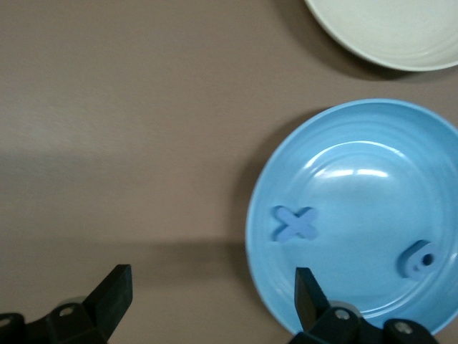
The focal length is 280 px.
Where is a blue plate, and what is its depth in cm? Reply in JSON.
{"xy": [353, 203], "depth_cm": 23.0}
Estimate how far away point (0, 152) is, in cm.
20.6
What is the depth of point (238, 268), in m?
0.23
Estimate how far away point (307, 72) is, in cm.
22.4
